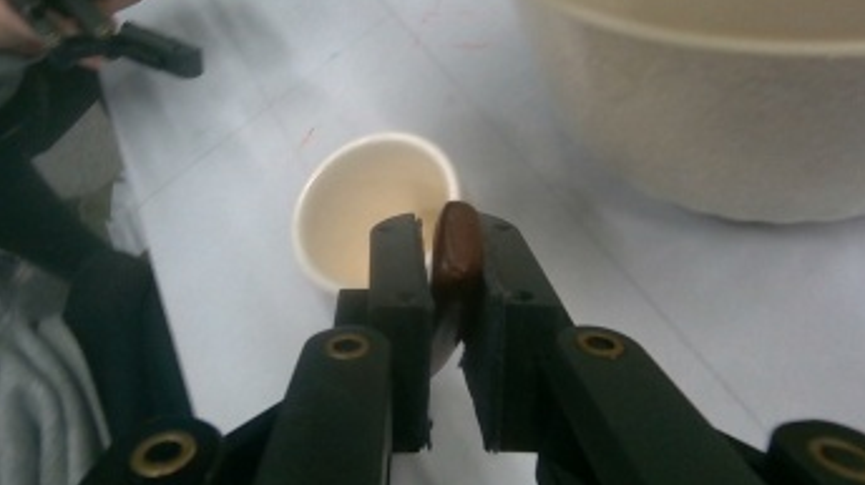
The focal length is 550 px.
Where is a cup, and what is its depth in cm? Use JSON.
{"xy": [370, 199], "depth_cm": 22.6}
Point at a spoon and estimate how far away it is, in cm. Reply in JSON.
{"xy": [456, 245], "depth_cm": 9.4}
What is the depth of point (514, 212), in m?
0.24
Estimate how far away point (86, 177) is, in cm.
116.9
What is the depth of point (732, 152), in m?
0.15
